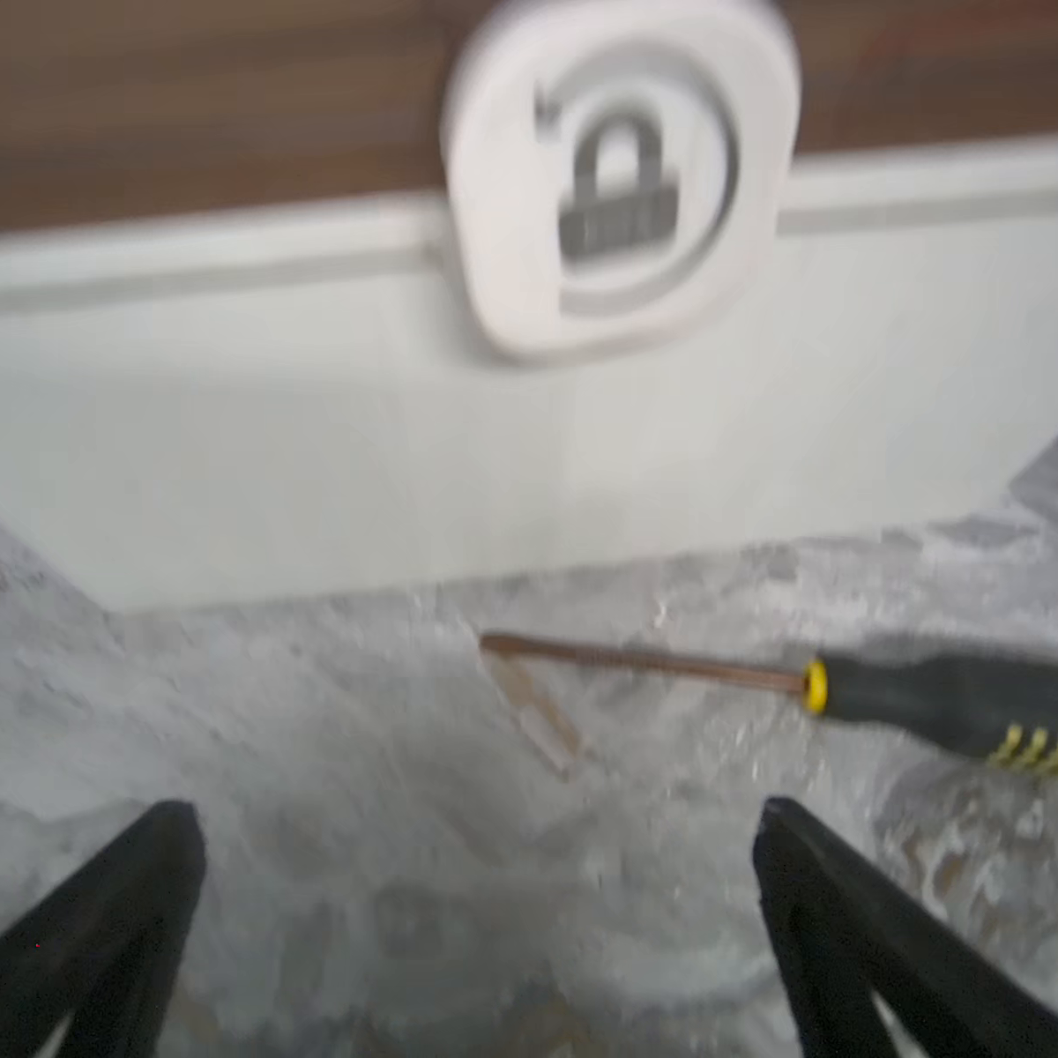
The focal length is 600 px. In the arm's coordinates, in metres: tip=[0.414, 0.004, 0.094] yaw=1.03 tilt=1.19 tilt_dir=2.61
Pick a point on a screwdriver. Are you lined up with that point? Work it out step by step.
Screwdriver: at (1019, 726)
Where the gripper would land if lowered vertically: (490, 928)
Gap right in the picture: about 0.137 m
Gap up in the picture: about 0.036 m
Picture right, in the arm's axes = (cos(yaw), sin(yaw)) = (cos(1.03), sin(1.03)) = (0.515, 0.857)
Picture up, in the arm's axes = (-sin(yaw), cos(yaw)) = (-0.857, 0.515)
Move = gap right * picture right + gap up * picture up = 0.137 * (0.515, 0.857) + 0.036 * (-0.857, 0.515) = (0.040, 0.136) m
Target = tip + move = (0.414, 0.004) + (0.040, 0.136) = (0.454, 0.140) m
Distance to move = sqrt(0.040^2 + 0.136^2) = 0.142 m
Lined up (within 0.02 m)? 0.142 >= 0.02, so no
